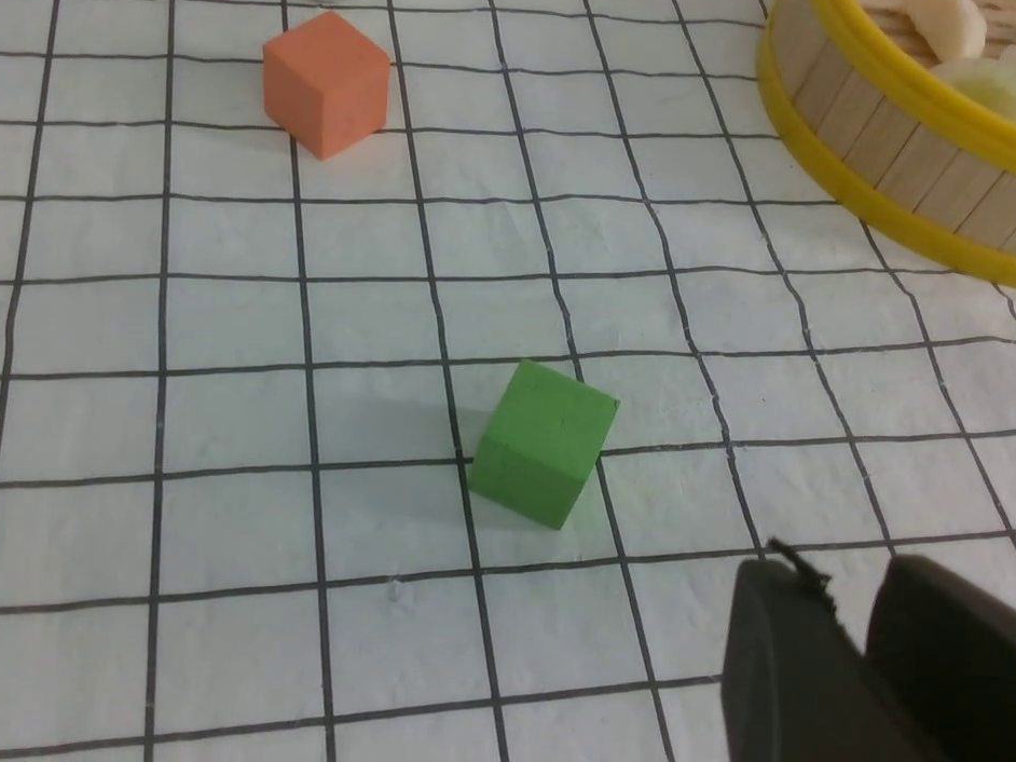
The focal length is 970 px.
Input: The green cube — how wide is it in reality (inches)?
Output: 1.3 inches
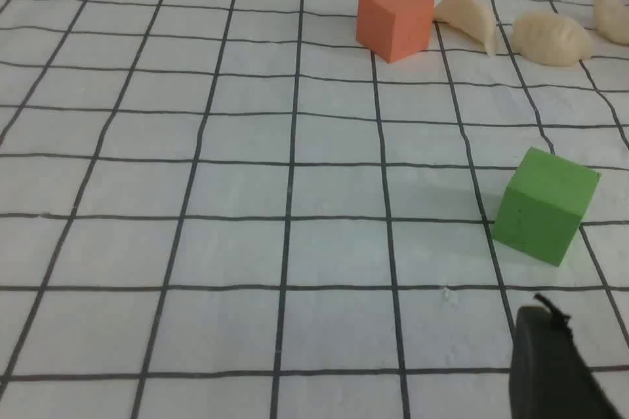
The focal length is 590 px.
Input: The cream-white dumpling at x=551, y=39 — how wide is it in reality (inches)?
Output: 1.3 inches
